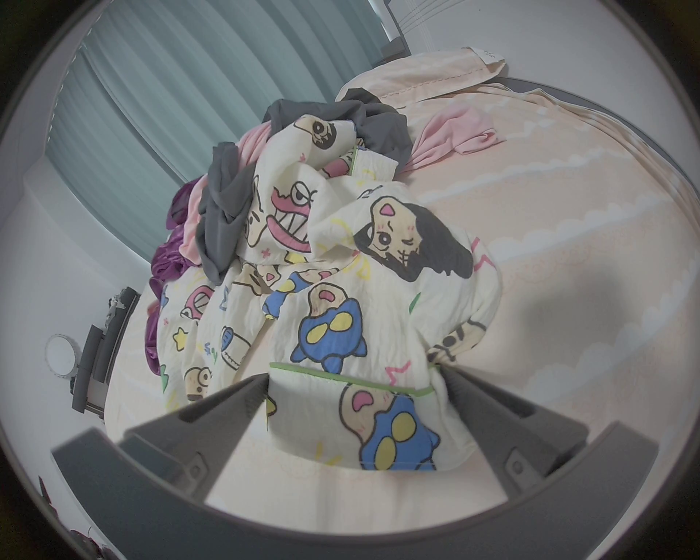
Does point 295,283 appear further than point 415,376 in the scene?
Yes

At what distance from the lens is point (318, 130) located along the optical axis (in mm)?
121

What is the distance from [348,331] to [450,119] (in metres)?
0.243

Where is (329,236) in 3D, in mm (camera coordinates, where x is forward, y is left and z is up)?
(105, 11, 25)

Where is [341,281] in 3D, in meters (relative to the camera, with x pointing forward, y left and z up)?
(0.126, 0.005, -0.001)

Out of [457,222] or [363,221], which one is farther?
[457,222]

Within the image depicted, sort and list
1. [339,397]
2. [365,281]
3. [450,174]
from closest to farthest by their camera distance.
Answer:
[339,397]
[365,281]
[450,174]

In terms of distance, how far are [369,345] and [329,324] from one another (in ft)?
0.084

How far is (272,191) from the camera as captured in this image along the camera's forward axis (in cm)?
11.2

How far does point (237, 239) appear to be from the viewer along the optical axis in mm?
139

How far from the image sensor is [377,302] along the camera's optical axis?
0.111 metres

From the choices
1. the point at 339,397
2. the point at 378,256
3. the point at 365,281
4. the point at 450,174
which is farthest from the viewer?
the point at 450,174

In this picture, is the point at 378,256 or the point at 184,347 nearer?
the point at 378,256

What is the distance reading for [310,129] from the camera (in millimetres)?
116

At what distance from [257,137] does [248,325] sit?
0.527 ft

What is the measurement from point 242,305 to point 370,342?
100 mm

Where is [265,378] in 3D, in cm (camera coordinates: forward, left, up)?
(8.9, 4.4, -5.2)

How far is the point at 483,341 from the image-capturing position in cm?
7.4

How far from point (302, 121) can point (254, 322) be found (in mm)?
158

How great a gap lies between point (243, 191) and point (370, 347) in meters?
0.143

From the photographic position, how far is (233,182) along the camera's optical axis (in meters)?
0.122

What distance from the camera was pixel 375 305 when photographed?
0.363 feet

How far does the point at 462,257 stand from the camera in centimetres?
8.4
